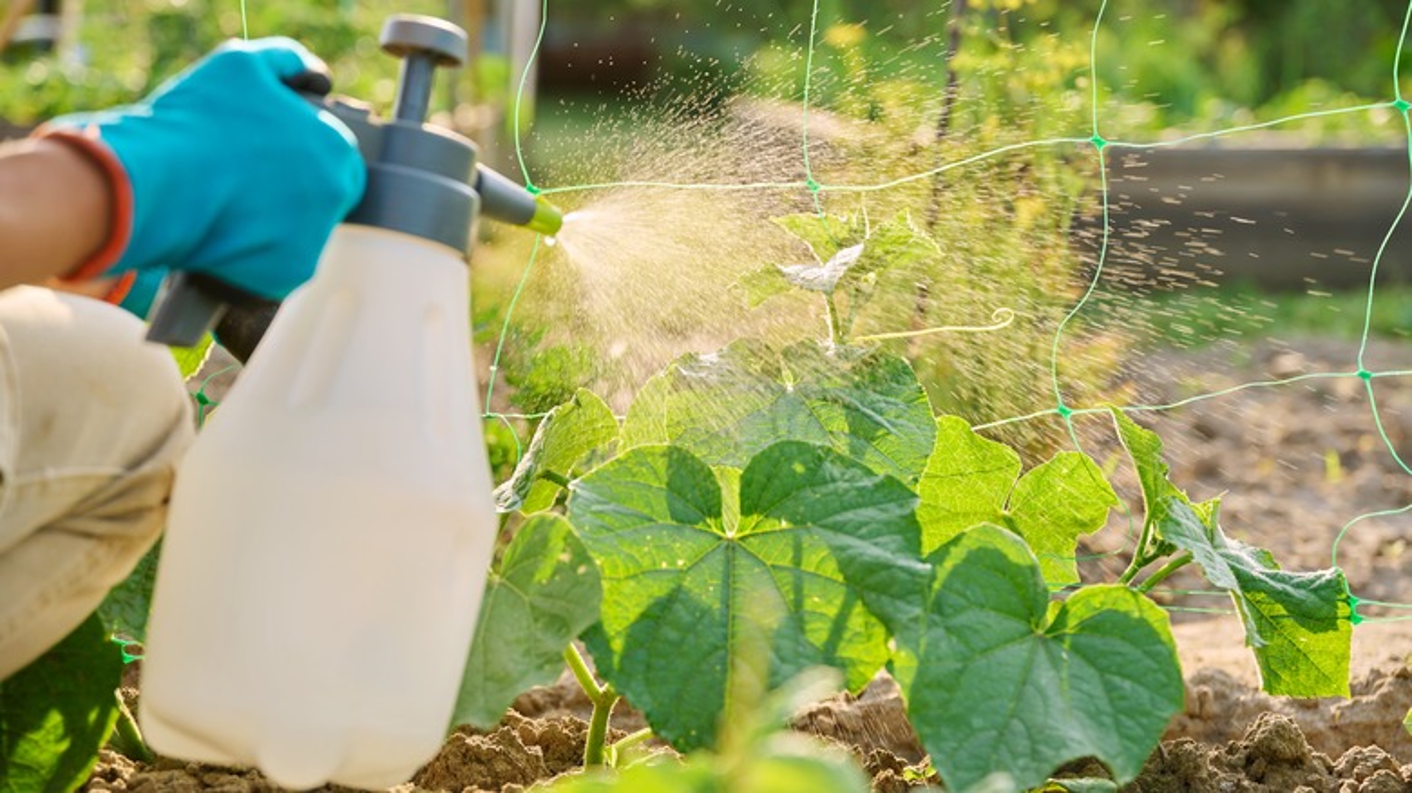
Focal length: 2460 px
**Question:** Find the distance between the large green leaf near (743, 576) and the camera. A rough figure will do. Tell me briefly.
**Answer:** That's 1150 mm.

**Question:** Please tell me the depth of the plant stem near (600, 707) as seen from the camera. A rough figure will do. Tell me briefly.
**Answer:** Roughly 1219 mm.

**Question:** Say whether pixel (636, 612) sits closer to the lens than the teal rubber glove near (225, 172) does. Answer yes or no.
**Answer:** No.

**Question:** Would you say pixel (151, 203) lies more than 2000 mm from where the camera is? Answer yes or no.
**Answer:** No.

